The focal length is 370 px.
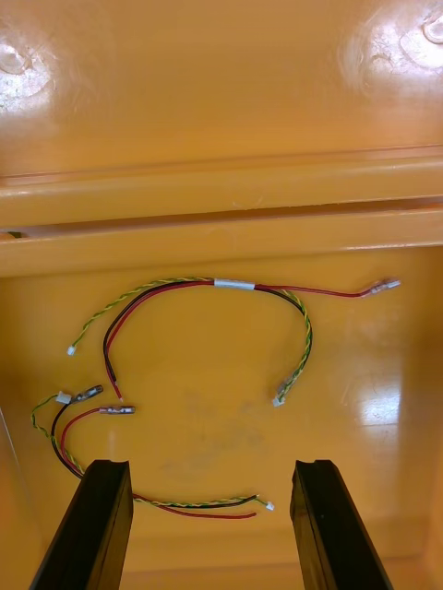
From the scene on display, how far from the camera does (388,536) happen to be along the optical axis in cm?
28.4

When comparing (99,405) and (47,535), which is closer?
(99,405)

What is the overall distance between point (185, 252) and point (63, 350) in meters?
0.127

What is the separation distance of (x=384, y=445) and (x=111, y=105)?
0.276 m

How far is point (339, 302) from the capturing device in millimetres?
219

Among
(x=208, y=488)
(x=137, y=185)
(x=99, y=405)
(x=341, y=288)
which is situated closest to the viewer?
(x=137, y=185)

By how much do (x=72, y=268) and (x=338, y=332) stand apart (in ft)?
0.525

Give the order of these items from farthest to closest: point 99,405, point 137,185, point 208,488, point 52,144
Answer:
1. point 208,488
2. point 99,405
3. point 52,144
4. point 137,185

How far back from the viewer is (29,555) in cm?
26.5

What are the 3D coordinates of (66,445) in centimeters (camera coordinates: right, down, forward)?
(-10.0, 10.3, 24.7)

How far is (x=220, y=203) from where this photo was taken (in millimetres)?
137

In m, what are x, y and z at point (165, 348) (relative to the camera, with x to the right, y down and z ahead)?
(-0.030, 0.034, 0.226)

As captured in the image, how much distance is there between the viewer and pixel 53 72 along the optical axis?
176mm

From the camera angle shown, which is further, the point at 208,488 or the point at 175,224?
the point at 208,488

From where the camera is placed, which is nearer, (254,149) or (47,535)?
(254,149)

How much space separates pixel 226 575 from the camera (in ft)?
0.949

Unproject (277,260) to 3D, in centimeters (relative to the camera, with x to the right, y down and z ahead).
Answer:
(3.7, -2.0, 21.0)

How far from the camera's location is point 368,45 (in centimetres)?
17.6

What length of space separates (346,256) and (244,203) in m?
0.099

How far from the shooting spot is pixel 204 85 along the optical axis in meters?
0.179

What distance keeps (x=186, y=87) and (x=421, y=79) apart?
11.9cm

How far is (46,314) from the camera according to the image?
217mm

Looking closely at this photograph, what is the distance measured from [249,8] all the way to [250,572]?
14.94 inches
